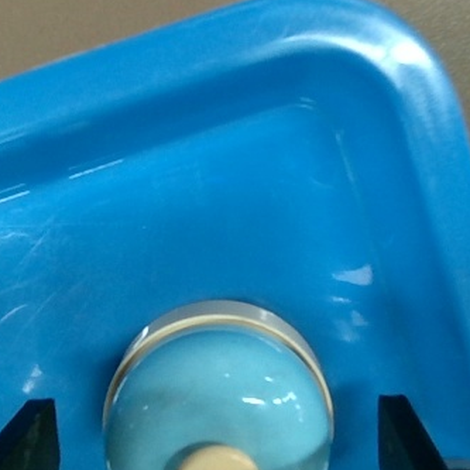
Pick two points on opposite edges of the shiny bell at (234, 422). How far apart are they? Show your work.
True size ≈ 5.8 cm
Endpoints: (103, 422), (333, 422)
Size in the image = 333 - 103 = 230 px
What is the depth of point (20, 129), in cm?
11.7
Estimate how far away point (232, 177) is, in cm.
15.3
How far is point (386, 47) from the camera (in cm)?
12.0
